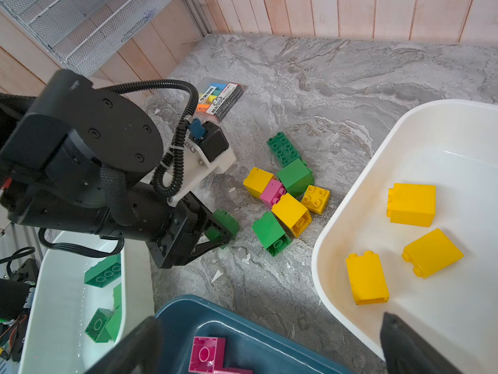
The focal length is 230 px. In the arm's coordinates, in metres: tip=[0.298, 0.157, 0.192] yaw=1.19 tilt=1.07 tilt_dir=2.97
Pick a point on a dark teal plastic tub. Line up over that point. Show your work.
Dark teal plastic tub: at (276, 351)
Spot straight below the gripper: (326, 341)
Offset right in the image ≈ -0.054 m
Offset up in the image ≈ -0.008 m
Image right, in the arm's axes = (cos(yaw), sin(yaw)) = (cos(1.19), sin(1.19)) = (0.372, 0.928)
Image up, in the arm's axes = (-sin(yaw), cos(yaw)) = (-0.928, 0.372)
Move = offset right × image right + offset up × image up = -0.054 × (0.372, 0.928) + (-0.008) × (-0.928, 0.372) = (-0.013, -0.053) m
Goal = tip + move = (0.298, 0.157) + (-0.013, -0.053) = (0.285, 0.104) m
Length of the move = √((-0.013)² + (-0.053)²) = 0.055 m
Lined up before moving (within 0.02 m)? 0.055 ≥ 0.02, so no
